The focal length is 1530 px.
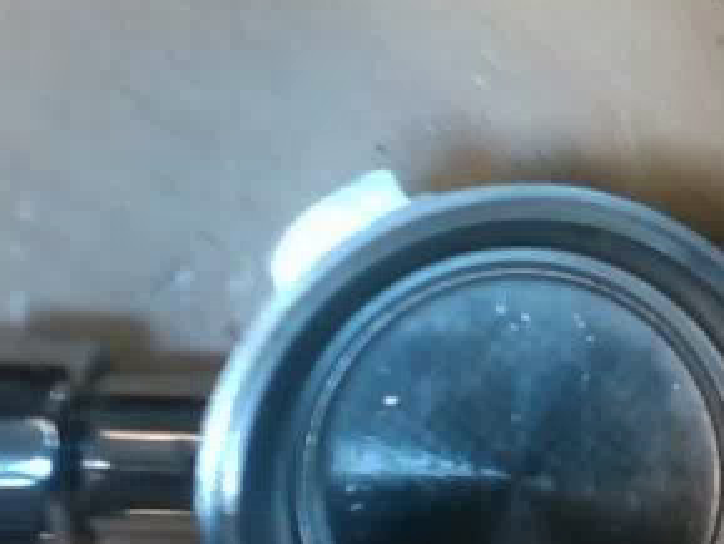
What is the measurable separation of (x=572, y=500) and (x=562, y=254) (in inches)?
0.96

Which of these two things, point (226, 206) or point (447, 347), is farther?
point (226, 206)

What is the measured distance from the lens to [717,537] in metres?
0.145

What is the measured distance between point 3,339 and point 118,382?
0.056ft

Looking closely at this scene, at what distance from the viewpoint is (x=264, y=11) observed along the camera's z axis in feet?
0.588

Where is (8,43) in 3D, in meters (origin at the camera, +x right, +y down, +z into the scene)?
(-0.042, -0.027, 0.184)

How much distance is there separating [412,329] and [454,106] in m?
0.037

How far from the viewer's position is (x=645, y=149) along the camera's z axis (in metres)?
0.173

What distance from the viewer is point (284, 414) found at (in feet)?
0.478

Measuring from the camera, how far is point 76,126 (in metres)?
0.183

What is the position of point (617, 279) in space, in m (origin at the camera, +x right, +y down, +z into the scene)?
(0.025, 0.001, 0.146)

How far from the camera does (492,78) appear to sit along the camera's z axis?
0.175 meters

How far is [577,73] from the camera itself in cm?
17.4

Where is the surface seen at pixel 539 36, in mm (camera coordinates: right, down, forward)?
(20, -27, 174)

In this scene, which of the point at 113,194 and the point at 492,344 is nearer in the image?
the point at 492,344

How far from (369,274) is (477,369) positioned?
0.051 feet

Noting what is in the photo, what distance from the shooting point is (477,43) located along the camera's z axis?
0.176 m

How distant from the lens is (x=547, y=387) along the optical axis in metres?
0.150

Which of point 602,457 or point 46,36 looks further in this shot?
point 46,36

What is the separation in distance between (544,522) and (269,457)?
0.028m

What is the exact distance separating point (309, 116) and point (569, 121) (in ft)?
0.099
